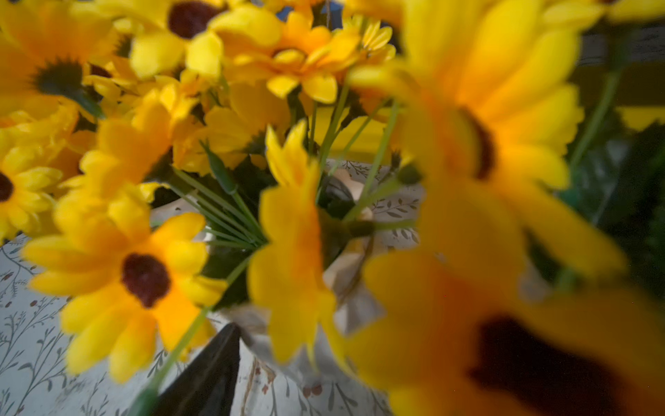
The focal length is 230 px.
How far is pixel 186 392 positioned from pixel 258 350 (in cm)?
4.1

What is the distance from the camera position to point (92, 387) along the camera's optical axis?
0.511 ft

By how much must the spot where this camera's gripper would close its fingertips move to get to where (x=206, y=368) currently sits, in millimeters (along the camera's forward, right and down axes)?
(-33, -32, -10)

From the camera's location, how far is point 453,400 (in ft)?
0.121

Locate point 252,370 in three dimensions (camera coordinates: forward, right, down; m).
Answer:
(0.141, -0.043, 0.094)

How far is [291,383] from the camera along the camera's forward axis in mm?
135

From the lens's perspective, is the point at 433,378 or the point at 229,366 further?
the point at 229,366

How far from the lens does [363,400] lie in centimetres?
12.2

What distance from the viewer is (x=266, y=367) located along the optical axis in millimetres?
142

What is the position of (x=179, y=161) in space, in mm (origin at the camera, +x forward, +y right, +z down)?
(79, -49, -14)

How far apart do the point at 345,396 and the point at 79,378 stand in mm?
186

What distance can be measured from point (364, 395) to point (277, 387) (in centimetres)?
5.0

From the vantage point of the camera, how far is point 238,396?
8.1cm

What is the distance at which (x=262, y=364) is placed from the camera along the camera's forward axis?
14.3 centimetres

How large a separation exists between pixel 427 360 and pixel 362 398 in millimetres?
113

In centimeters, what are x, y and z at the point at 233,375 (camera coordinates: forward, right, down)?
(7.5, -2.9, 5.1)

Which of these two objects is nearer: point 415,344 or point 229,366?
point 415,344

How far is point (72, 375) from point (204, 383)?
19.3 centimetres

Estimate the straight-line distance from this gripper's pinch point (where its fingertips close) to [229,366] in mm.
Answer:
37

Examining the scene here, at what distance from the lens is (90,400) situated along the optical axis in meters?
0.150

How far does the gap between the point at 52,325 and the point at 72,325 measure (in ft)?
0.747

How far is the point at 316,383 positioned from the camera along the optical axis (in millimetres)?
127

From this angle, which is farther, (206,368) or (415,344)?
(206,368)
